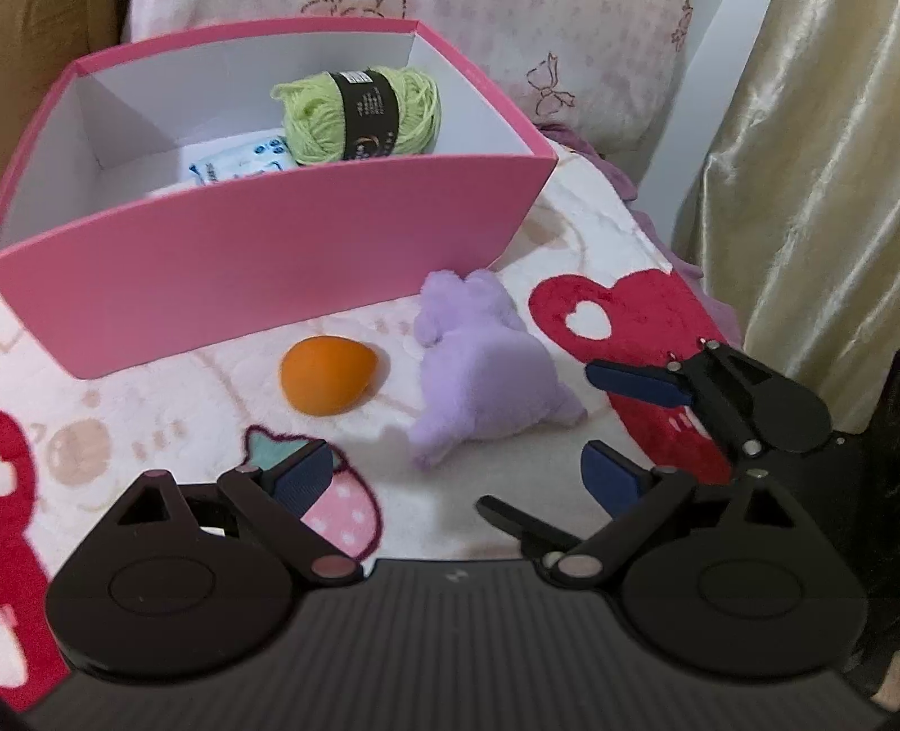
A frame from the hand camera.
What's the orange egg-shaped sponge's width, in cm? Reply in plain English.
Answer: Approximately 4.4cm.
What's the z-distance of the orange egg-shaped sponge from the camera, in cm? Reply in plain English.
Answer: Close to 18.9cm.
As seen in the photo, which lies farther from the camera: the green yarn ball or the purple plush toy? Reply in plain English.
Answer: The green yarn ball.
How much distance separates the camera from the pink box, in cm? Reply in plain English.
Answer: 17.9cm, roughly.
